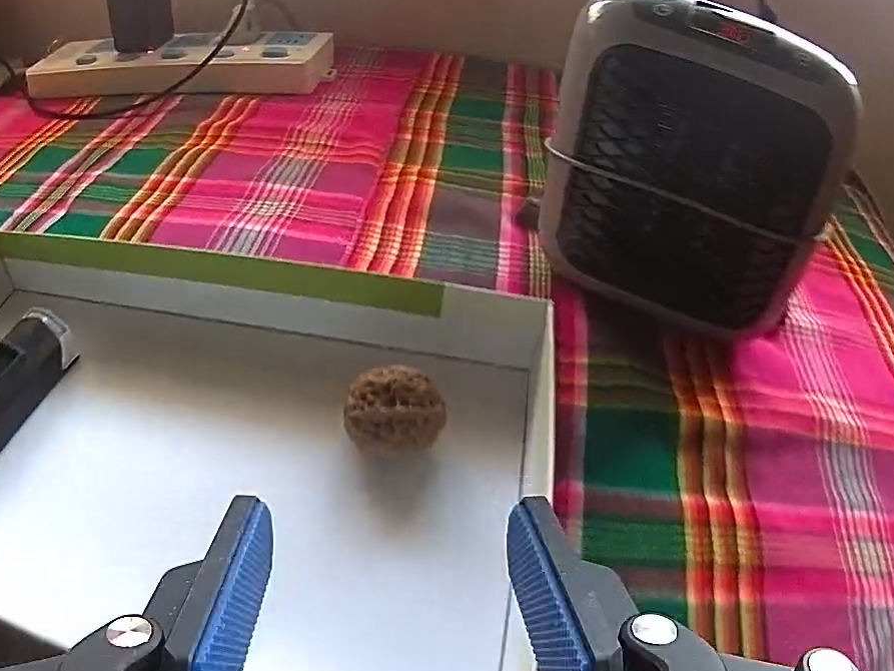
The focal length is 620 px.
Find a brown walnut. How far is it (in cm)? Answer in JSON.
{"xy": [396, 412], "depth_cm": 18.5}
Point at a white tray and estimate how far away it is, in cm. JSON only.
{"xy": [490, 326], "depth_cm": 21.5}
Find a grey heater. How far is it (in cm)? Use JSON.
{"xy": [690, 166], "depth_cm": 19.6}
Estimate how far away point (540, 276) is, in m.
0.270
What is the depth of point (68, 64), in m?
0.417
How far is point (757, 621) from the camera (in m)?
0.159
